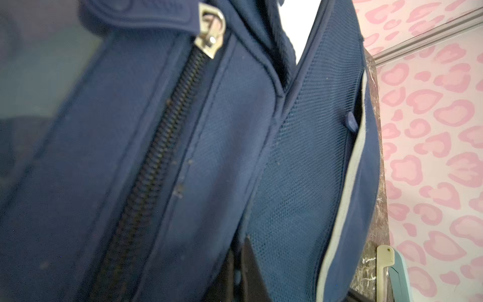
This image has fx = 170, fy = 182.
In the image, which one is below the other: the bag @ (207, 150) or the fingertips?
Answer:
In the image, the fingertips are below the bag @ (207, 150).
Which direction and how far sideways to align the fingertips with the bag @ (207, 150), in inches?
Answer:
Something like 0.4 inches to the left.
